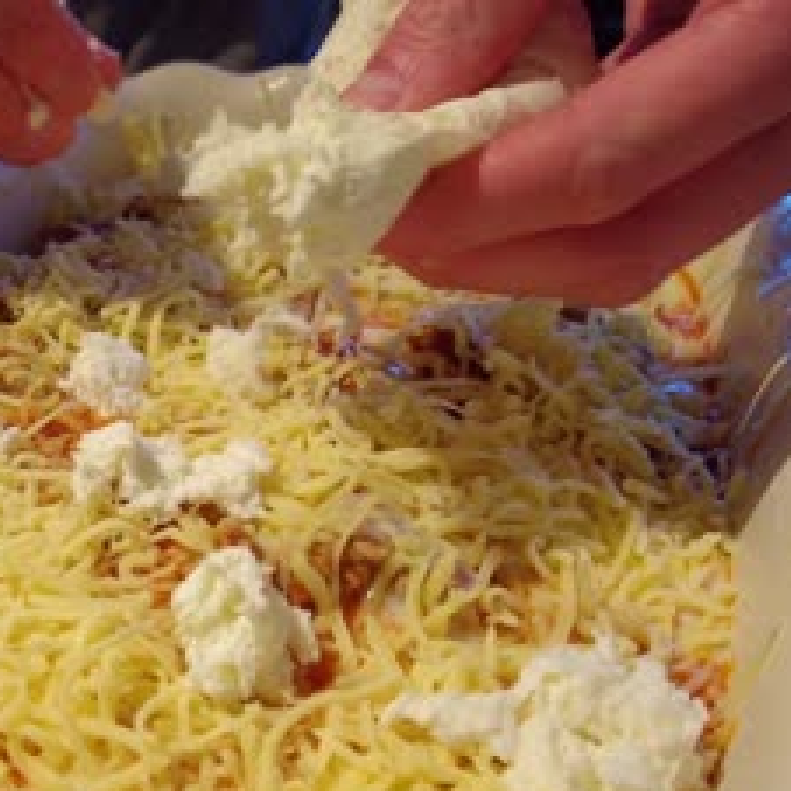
need distance the surface at [544, 596] to the clump of cheese in hand at [341, 169]
In centimeters, please. -> approx. 9.2 cm
need distance the surface at [621, 236] to the surface at [502, 775]
In centimeters, please. -> approx. 10.7 cm
hey which is further back, the surface at [362, 404] or the surface at [502, 775] -> the surface at [362, 404]
So how far away from us is the clump of cheese in hand at [341, 169] in this picture in centimeters? -> approx. 37.1 cm
From where this photo was taken, how far away is the surface at [544, 596] in centimeters? -> approx. 38.1 cm
What depth does the camera see the surface at [621, 236] at in centimeters? -> approx. 37.0 cm
